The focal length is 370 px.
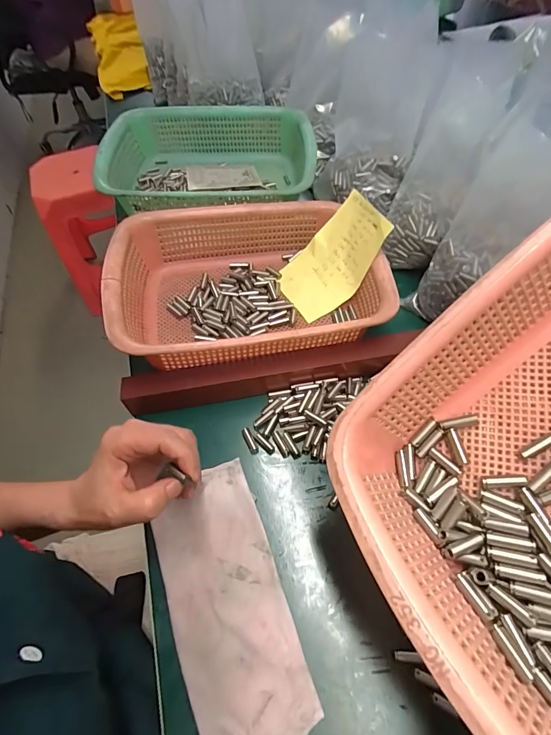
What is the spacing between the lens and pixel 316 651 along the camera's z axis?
280 millimetres

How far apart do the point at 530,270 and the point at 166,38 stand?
2.679 feet

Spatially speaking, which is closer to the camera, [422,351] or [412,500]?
[422,351]

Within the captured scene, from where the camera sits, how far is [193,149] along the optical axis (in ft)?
1.987

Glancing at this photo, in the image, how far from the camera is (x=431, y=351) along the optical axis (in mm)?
223

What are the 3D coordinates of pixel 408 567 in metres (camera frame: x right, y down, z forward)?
(0.072, 0.108, 0.202)

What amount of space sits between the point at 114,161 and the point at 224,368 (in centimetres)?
38.7

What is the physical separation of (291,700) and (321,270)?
414 mm

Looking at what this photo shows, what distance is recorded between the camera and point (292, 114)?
56.1 centimetres

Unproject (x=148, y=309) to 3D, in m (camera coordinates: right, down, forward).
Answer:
(-0.150, -0.070, 0.446)

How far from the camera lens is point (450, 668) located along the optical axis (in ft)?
0.558

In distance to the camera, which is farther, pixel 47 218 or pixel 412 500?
pixel 47 218

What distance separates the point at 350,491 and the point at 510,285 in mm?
151

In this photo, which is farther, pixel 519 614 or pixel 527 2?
pixel 527 2

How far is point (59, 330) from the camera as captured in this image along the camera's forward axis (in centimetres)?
134.9

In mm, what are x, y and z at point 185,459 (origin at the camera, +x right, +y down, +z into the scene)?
(-60, 61, 254)

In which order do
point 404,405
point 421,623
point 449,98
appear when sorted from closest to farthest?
point 421,623
point 404,405
point 449,98

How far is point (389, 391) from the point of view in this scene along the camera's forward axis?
23.1 centimetres

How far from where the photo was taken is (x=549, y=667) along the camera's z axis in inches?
7.34

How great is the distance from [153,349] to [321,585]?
24.2 cm

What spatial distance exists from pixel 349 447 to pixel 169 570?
0.609ft

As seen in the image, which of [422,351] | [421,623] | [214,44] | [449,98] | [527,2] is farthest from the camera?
[527,2]

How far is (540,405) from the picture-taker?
23.9 cm
